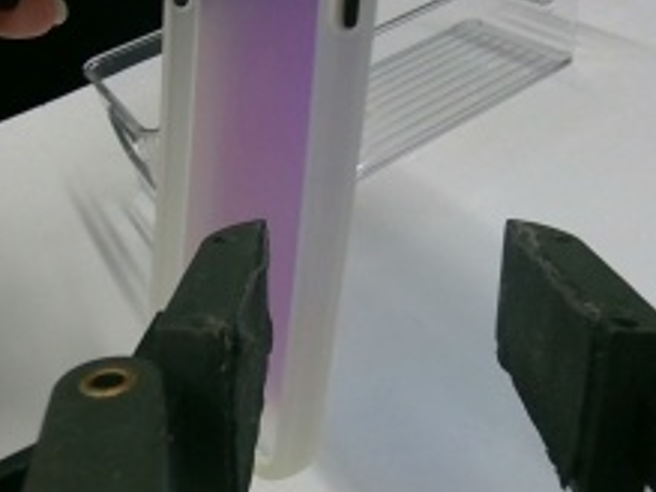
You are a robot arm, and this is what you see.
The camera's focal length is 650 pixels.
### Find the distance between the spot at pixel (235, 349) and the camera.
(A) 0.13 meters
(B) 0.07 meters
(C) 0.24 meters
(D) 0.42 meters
(B)

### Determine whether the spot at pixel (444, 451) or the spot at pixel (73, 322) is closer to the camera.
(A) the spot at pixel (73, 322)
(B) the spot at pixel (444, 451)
(B)

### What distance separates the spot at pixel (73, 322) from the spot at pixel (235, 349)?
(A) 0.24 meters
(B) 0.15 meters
(A)

